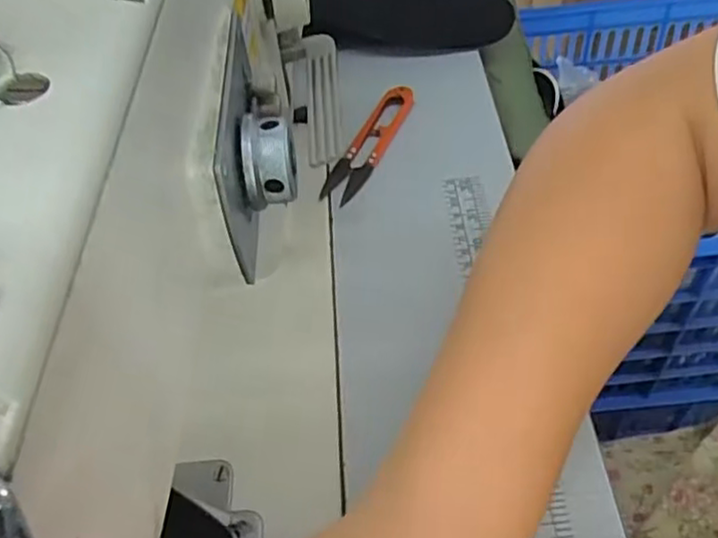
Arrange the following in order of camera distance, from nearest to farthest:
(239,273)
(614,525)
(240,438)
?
(239,273), (614,525), (240,438)

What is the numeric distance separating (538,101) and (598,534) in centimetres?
35.6

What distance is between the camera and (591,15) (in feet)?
2.663

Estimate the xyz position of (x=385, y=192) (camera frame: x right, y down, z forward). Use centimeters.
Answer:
(1.8, -5.1, 44.7)

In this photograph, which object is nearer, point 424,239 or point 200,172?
point 200,172

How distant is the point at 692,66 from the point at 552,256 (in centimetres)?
11.3

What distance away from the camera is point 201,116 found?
0.244 m

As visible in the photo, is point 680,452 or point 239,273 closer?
point 239,273

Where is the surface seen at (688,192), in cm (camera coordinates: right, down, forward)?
(13.1, -3.1, 26.4)

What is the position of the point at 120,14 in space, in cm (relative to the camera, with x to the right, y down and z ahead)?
(-6.7, -7.2, 18.9)

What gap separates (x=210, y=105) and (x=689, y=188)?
18.9 centimetres

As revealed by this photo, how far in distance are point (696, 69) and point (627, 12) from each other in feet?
2.012

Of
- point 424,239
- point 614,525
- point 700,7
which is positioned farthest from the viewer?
point 700,7

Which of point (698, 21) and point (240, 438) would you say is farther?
point (698, 21)

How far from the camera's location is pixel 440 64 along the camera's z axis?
1.727ft

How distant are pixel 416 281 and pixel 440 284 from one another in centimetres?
1.4

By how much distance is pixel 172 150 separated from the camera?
22.8 cm

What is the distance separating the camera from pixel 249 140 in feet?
0.869

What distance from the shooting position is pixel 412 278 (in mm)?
407

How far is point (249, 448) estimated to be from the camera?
35.3cm

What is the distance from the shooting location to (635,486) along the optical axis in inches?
18.93

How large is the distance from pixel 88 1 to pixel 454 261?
270 millimetres

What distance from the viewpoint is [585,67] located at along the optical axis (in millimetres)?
853
